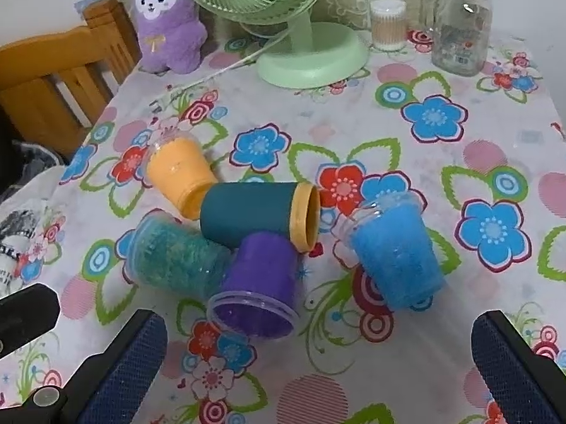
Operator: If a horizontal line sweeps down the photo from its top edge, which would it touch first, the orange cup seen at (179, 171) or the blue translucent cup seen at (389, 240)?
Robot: the orange cup
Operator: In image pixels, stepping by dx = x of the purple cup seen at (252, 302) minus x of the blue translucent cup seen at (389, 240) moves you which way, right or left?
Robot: left
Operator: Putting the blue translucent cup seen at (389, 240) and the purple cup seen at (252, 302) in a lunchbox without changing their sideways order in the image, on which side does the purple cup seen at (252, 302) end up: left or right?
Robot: left
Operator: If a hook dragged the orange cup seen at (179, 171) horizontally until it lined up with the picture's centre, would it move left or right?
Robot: right
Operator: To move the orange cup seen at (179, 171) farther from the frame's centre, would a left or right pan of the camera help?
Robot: right
